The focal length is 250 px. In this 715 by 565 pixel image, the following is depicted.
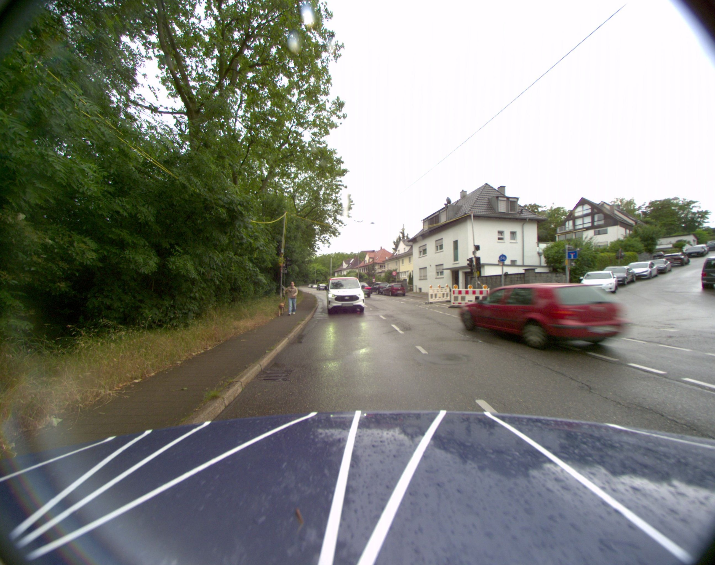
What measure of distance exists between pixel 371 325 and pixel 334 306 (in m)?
3.58

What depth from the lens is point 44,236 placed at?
374 centimetres

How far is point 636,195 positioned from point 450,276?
316 feet

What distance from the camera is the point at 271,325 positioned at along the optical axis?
9.60 meters

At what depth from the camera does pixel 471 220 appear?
78.0 feet

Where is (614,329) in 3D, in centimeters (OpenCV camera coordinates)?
(414, 72, 407)

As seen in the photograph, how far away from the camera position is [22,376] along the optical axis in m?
3.50

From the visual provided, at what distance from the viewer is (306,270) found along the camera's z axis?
26.7 m

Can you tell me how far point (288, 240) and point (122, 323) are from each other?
1200 cm

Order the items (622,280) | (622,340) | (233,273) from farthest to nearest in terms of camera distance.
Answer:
(622,280)
(233,273)
(622,340)

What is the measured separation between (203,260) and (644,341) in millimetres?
8383

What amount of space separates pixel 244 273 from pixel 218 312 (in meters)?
1.70

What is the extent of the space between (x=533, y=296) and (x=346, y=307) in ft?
27.6

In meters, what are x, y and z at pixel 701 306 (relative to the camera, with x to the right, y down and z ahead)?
(15.26, 0.94, 11.18)

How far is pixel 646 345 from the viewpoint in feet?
12.7

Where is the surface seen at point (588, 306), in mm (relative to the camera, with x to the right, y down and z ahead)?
(4088, 381, 4468)

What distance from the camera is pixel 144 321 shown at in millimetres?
5475

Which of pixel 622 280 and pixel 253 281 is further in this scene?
pixel 622 280

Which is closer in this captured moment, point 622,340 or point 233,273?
point 622,340

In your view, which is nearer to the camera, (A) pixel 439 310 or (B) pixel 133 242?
(B) pixel 133 242

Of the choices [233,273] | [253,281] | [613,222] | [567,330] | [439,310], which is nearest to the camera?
[567,330]

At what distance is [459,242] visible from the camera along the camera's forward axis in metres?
25.2

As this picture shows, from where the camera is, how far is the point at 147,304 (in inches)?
248
